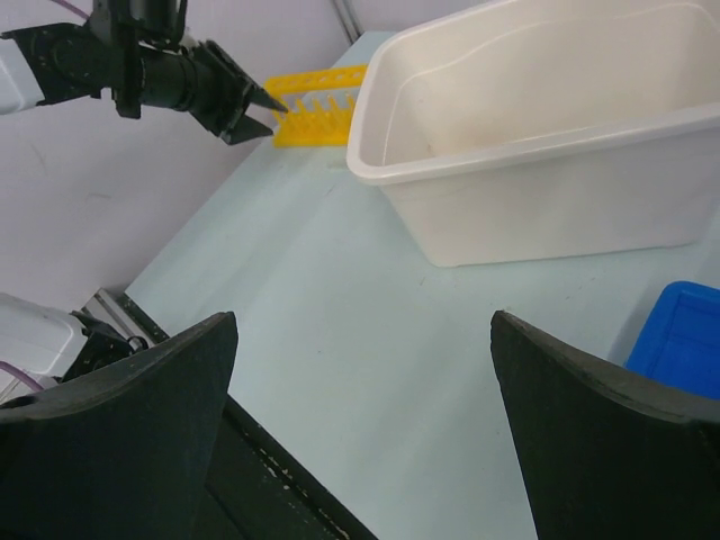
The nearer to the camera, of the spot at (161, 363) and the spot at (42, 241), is the spot at (161, 363).
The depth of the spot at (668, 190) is 35.0 cm.
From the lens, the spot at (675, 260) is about 40.8 cm away.
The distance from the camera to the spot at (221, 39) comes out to 76.0 cm.
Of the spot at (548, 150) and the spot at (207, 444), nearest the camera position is the spot at (207, 444).
